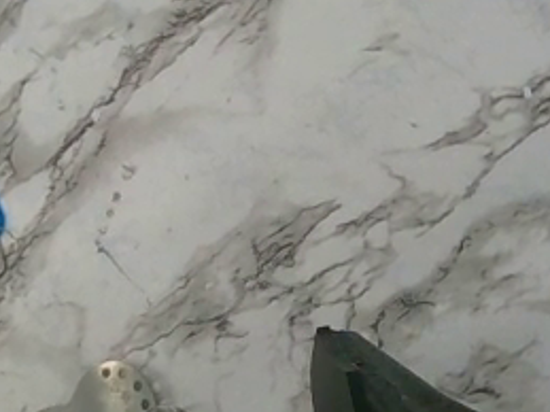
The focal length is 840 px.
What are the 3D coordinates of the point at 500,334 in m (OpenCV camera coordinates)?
(0.077, 0.045, 0.295)

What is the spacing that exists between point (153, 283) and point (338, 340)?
0.736 feet

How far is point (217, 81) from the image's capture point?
369 mm

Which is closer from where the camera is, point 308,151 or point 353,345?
point 353,345

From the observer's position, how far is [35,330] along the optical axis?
14.61 inches

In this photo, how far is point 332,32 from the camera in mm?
354

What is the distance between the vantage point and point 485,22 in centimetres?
32.9

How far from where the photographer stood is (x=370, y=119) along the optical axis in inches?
13.24

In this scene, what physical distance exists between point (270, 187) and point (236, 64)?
61 millimetres

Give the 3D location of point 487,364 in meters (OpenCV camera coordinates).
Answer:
(0.072, 0.055, 0.294)

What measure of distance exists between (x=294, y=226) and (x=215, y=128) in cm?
5.9

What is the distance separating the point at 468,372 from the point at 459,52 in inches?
4.76

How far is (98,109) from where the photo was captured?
1.283 ft

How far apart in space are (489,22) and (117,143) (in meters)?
0.166

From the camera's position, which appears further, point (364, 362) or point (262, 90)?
point (262, 90)

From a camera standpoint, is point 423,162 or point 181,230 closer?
point 423,162

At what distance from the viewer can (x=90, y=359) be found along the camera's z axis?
0.355m

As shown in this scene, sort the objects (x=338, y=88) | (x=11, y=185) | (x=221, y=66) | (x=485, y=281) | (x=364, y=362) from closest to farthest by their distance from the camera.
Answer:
(x=364, y=362) < (x=485, y=281) < (x=338, y=88) < (x=221, y=66) < (x=11, y=185)

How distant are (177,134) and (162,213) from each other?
3.6 centimetres

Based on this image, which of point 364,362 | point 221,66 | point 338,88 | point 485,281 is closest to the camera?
point 364,362

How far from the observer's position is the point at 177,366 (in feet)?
1.109

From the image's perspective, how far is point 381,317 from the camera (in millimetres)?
312

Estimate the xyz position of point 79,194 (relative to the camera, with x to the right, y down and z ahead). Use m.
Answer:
(-0.091, -0.005, 0.382)
